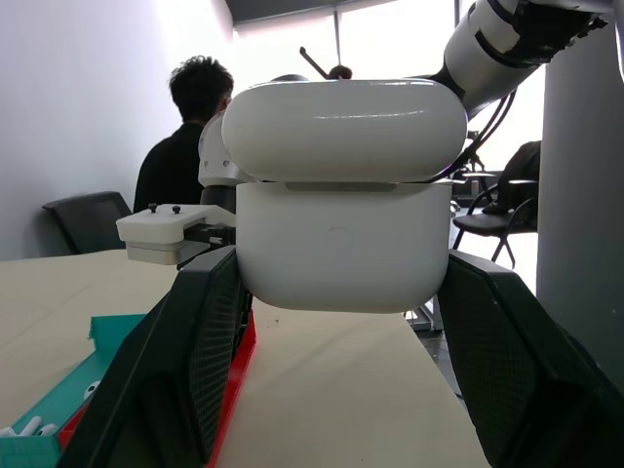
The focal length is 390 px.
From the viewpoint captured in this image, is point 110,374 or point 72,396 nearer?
point 110,374

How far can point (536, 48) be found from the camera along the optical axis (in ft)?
0.860

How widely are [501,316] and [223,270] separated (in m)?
0.054

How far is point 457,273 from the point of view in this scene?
0.281 feet

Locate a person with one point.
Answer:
[190,127]

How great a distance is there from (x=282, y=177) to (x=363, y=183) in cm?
1.8

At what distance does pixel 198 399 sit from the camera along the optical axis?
0.064m

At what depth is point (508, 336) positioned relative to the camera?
0.063 m

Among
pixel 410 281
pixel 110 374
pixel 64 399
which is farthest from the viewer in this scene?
pixel 64 399

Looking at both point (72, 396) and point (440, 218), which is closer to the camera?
point (440, 218)

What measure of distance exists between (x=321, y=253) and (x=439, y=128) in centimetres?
3.5

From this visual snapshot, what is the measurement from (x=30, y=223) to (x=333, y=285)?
3.459 ft

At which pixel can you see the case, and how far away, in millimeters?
(342, 195), 85 millimeters

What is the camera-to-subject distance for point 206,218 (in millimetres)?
220

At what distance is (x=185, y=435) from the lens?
6.4cm

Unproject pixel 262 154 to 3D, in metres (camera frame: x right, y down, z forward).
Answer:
(-0.010, -0.017, 0.078)

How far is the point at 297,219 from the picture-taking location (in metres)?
0.086

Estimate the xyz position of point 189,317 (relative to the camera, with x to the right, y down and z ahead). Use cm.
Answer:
(-2.1, 1.4, 6.5)

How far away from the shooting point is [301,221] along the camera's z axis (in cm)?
8.6
